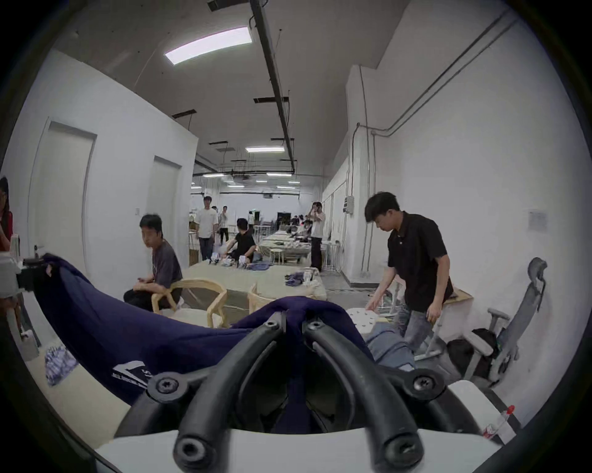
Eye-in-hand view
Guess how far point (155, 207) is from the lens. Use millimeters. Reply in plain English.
From the lens, point (155, 207) is about 2477 millimeters away.

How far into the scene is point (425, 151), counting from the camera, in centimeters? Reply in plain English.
The distance between the lens and point (425, 151) is 172.5 centimeters.

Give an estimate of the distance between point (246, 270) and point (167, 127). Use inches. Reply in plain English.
distance from point (246, 270) to point (167, 127) is roughly 121.1 inches

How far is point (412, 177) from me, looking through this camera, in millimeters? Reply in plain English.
Point (412, 177) is at a depth of 2120 millimeters.

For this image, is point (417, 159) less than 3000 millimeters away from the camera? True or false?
true

